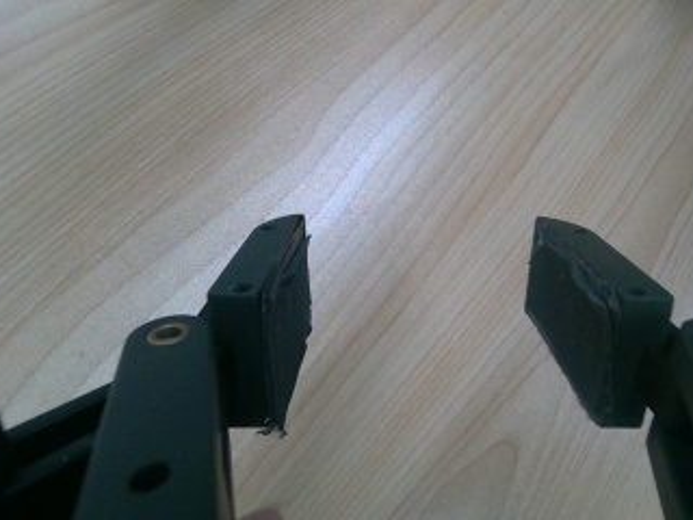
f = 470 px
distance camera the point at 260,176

17.4 centimeters

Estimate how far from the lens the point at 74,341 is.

15.0 centimeters

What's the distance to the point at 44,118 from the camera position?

17.4 centimeters

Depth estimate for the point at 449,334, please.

16.0 centimeters

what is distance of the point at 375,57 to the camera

19.7 centimeters

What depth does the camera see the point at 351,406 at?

15.0 centimeters

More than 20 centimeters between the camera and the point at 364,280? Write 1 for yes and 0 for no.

0

